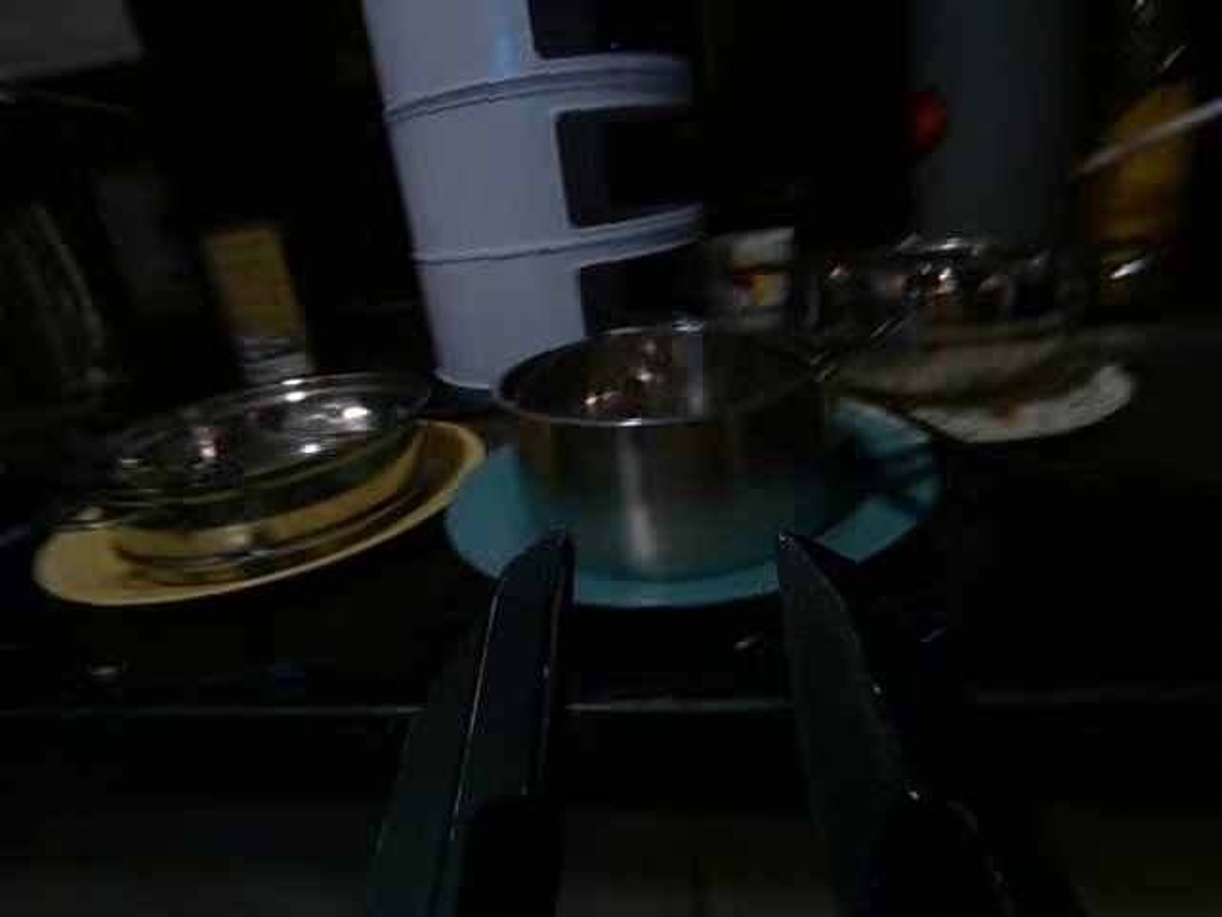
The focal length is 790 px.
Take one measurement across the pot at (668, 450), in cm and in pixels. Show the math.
Actual span ~ 12.2 cm
Endpoints: (531, 494), (826, 401)
Apparent span = sqrt((826 - 531)**2 + (494 - 401)**2) = 309 px
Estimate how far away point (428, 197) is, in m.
0.559
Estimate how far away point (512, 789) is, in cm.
6.6
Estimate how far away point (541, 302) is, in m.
0.547
